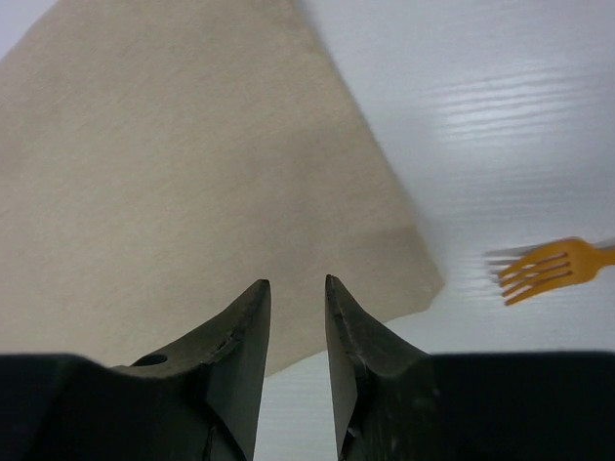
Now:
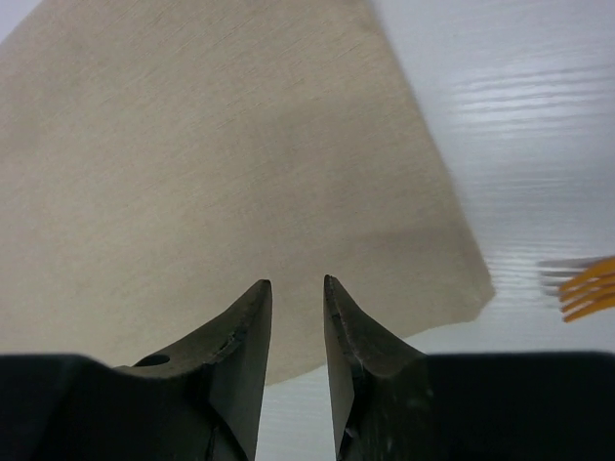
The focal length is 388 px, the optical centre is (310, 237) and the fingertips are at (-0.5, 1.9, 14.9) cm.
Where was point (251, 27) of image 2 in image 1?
[209, 53]
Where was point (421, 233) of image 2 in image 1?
[373, 232]
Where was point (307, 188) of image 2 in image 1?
[269, 195]
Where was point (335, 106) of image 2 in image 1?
[288, 120]
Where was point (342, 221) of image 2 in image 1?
[303, 224]
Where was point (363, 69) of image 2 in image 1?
[310, 86]
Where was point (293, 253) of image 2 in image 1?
[260, 257]
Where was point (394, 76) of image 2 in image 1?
[338, 90]
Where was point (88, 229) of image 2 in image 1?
[71, 245]
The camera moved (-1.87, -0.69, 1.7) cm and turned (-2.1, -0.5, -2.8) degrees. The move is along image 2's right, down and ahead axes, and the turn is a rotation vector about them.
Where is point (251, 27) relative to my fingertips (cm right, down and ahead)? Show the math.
In image 1: (209, 53)
Lens distortion: small
Corrected for the turn = (209, 53) rotated by (2.1, 0.5, 2.8) degrees = (220, 31)
Parallax in x = 220 − 251 = -31 px
Pixels from centre = 220 − 310 = -90 px
Depth = (focal length × move right − pixels from centre × move ahead) / parallax = (388 × (-1.87) − (-90) × 1.7) / (-31) = (-725.56 − (-153)) / (-31) = -572.56 / (-31) = 18.5 cm
Right of the camera = (x − centre x) × depth / focal length = (251 − 310) × 18.5 / 388 = -2.8 cm
Down from the camera = (y − centre y) × depth / focal length = (27 − 237) × 18.5 / 388 = -10.0 cm
From the fingertips = (right, down, depth) − fingertips = (-2.8, -10.0, 18.5) − (-0.5, 1.9, 14.9) = (-2.3, -11.9, 3.6) cm
Between the fingers? no
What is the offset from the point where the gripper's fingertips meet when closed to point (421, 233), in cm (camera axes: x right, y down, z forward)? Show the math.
In image 1: (373, 232)
Lens distortion: small
Corrected for the turn = (373, 232) rotated by (2.1, 0.5, 2.8) degrees = (377, 221)
Parallax in x = 377 − 421 = -44 px
Pixels from centre = 377 − 310 = 67 px
Depth = (focal length × move right − pixels from centre × move ahead) / parallax = (388 × (-1.87) − 67 × 1.7) / (-44) = (-725.56 − 113.9) / (-44) = -839.46 / (-44) = 19.1 cm
Right of the camera = (x − centre x) × depth / focal length = (421 − 310) × 19.1 / 388 = 5.5 cm
Down from the camera = (y − centre y) × depth / focal length = (233 − 237) × 19.1 / 388 = -0.2 cm
From the fingertips = (right, down, depth) − fingertips = (5.5, -0.2, 19.1) − (-0.5, 1.9, 14.9) = (6.0, -2.1, 4.2) cm
Between the fingers? no
